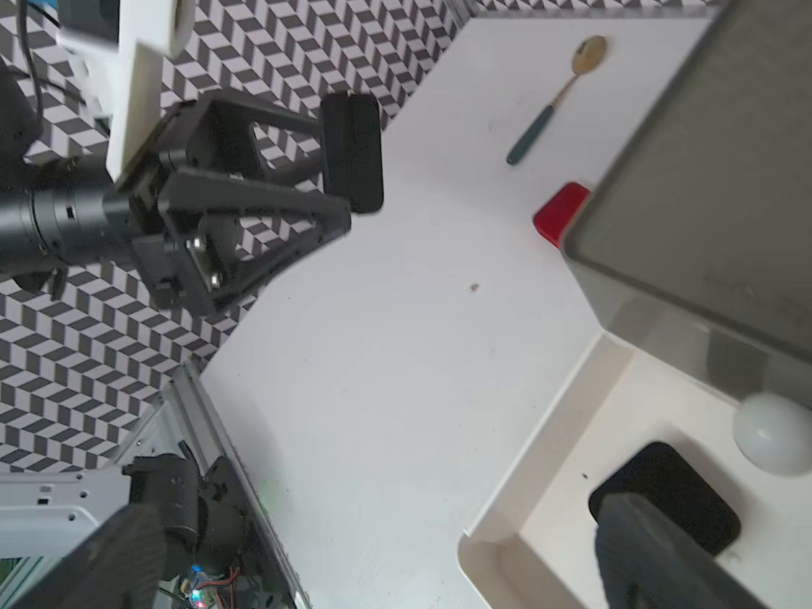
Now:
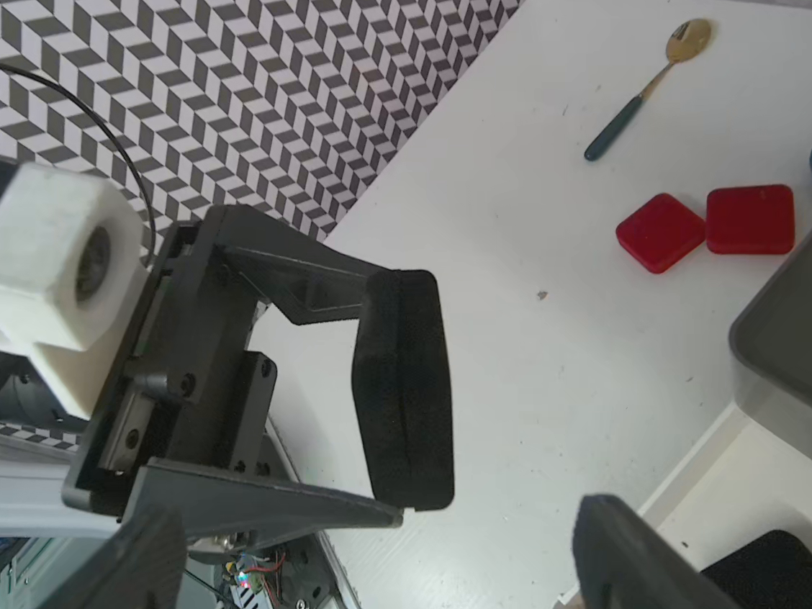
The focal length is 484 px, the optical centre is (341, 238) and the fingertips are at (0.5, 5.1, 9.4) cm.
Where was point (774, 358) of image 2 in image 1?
[602, 257]
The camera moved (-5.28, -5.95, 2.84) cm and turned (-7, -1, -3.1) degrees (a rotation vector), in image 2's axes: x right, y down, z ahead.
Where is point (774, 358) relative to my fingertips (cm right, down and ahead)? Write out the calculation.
Same point in image 1: (602, 257)
Lens distortion: small
With the camera's turn undone = (602, 257) rotated by (7, 1, 3.1) degrees = (613, 212)
Shift in x = 613 − 774 = -161 px
Pixels from centre = 613 − 341 = 272 px
Depth = (focal length × move right − pixels from centre × move ahead) ÷ shift = (484 × (-5.28) − 272 × 2.84) ÷ (-161) = (-2555.52 − 772.48) ÷ (-161) = -3328 ÷ (-161) = 20.7 cm
Right of the camera ≈ 18.5 cm
Down from the camera ≈ 4.8 cm
From the fingertips = (right, down, depth) − fingertips = (18.5, 4.8, 20.7) − (0.5, 5.1, 9.4) = (18.0, -0.3, 11.3) cm
Would closing now pinch that exact spot? no
